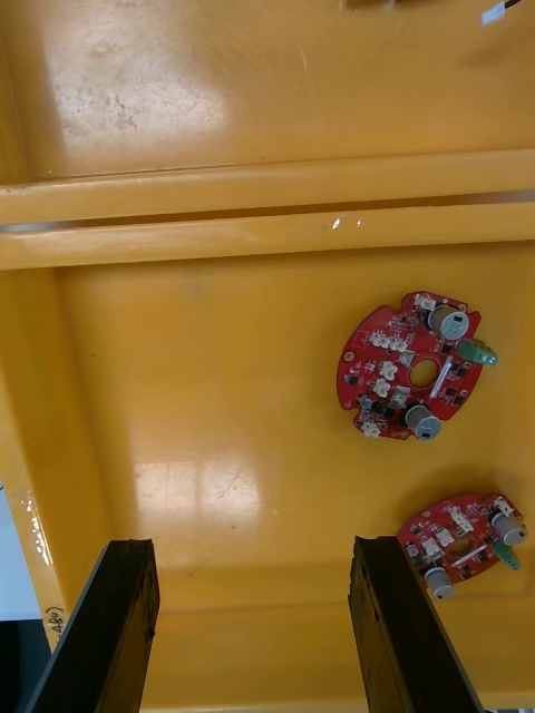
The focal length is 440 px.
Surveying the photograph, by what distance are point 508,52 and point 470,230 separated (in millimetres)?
109

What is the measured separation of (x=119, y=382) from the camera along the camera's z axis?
0.880 ft

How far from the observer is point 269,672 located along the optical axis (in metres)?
0.29

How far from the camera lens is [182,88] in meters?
0.22

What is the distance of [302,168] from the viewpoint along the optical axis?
0.557 ft

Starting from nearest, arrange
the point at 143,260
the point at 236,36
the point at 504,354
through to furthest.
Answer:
1. the point at 143,260
2. the point at 236,36
3. the point at 504,354

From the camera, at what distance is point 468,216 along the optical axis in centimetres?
17.5

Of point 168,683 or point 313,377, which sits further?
point 168,683

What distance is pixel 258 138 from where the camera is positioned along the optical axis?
0.22 metres

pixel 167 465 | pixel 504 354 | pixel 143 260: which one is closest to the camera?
pixel 143 260

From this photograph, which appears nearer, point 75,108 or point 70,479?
point 75,108

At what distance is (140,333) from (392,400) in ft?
0.51

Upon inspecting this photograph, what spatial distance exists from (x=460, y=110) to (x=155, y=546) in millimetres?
324

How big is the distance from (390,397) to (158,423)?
144mm

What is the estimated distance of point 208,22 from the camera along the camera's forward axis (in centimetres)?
20.7

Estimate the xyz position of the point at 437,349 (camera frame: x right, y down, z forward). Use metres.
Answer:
(0.104, 0.002, 0.253)

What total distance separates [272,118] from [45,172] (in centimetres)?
12.2

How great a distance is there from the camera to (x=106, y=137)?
224mm

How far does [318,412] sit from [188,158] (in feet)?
0.54

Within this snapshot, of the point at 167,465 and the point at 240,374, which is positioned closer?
the point at 240,374

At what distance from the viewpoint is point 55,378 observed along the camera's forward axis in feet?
0.81

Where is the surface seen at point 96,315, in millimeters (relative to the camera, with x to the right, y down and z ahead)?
(-93, -17, 254)

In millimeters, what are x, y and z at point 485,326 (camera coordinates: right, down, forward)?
(135, -11, 257)
